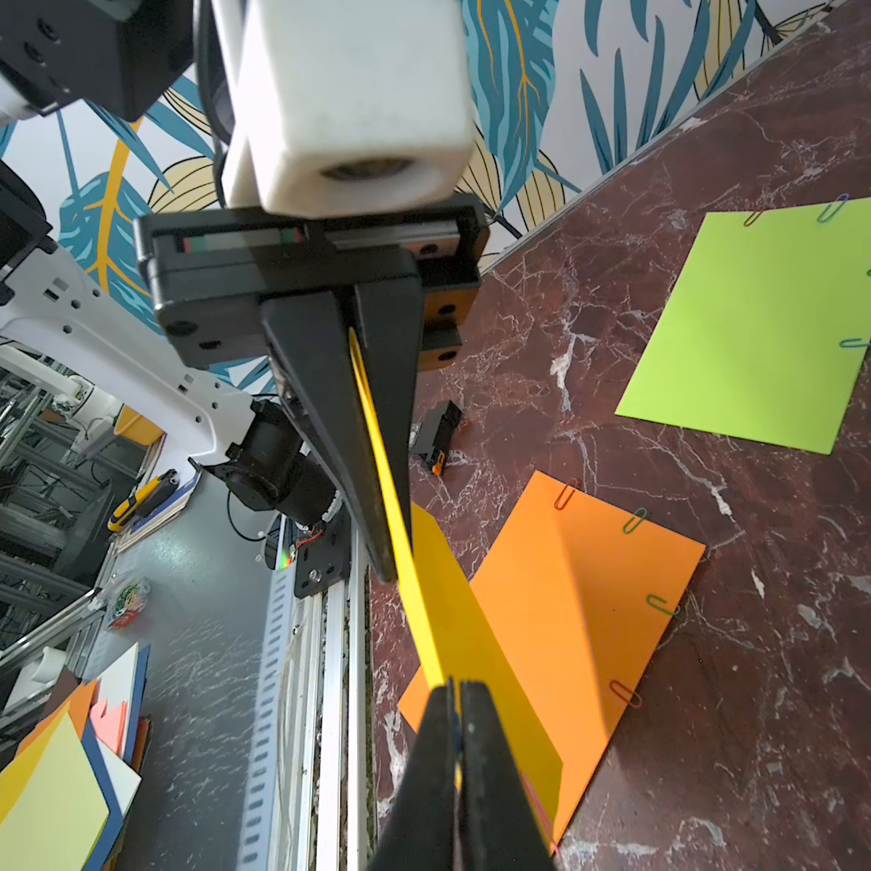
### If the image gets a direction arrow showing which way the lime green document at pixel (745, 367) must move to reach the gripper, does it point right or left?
Left.

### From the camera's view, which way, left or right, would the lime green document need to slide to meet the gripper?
Left.

